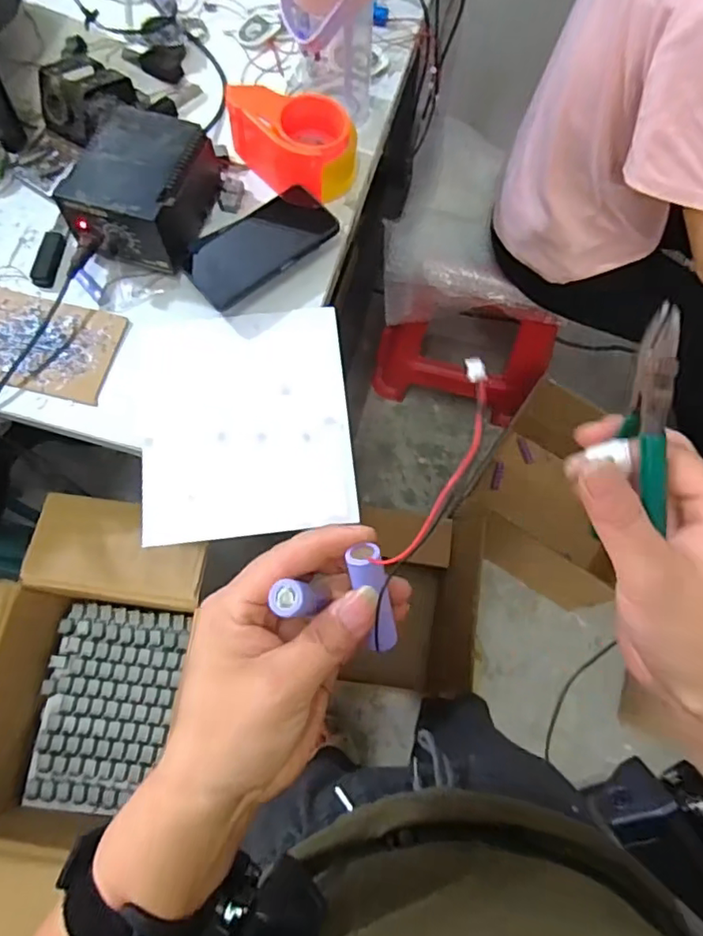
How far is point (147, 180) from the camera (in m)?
0.586
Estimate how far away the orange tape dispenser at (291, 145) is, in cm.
64.1
